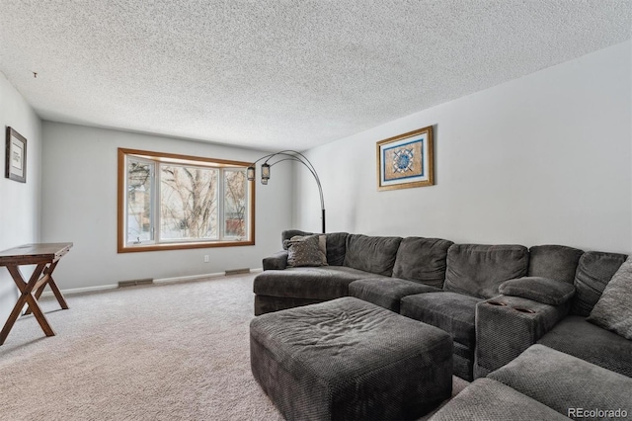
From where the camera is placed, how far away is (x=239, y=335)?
2.62m

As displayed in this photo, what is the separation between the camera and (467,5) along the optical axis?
1.72 m

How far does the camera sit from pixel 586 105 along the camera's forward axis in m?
2.21

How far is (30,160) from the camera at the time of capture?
133 inches

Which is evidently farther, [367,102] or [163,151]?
[163,151]

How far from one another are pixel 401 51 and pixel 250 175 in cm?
269

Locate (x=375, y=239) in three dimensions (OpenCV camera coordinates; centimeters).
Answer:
(75, 36, 364)

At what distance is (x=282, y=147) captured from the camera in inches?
208

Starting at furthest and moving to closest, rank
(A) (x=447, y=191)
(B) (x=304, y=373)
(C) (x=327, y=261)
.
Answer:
1. (C) (x=327, y=261)
2. (A) (x=447, y=191)
3. (B) (x=304, y=373)

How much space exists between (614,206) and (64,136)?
5924mm

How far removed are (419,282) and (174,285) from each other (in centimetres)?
355

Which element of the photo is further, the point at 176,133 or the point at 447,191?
the point at 176,133

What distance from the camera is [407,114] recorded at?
354 centimetres

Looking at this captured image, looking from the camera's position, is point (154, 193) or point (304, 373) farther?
point (154, 193)

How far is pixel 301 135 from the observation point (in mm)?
4520

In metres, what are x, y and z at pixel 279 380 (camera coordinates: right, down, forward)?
(-0.19, 0.90, 1.53)

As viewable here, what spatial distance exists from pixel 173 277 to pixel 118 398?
3.16m

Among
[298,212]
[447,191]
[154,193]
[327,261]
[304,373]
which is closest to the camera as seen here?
[304,373]

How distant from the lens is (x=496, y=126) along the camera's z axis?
275cm

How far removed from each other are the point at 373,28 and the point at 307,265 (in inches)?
103

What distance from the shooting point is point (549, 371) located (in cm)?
117

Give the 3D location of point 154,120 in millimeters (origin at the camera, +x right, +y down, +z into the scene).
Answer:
(-2093, -1171, 3770)

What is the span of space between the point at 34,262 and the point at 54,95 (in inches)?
71.4
